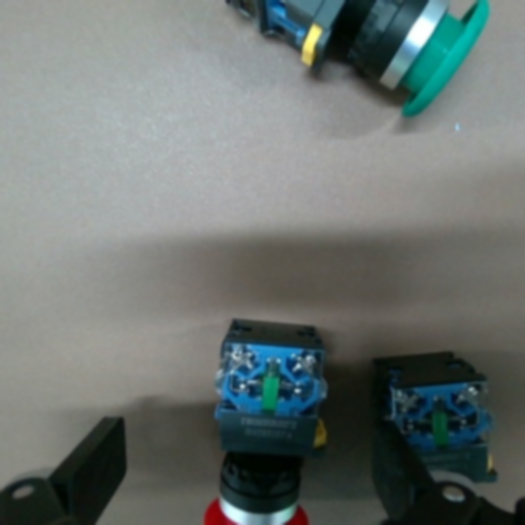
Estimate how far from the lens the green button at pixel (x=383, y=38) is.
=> 123 mm
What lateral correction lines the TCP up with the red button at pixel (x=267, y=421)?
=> Right: 7 mm
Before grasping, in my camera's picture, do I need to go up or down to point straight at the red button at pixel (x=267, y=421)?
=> Up
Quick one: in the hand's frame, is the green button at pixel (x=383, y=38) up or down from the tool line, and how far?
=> Up: 132 mm
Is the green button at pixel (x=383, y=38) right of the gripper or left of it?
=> Right
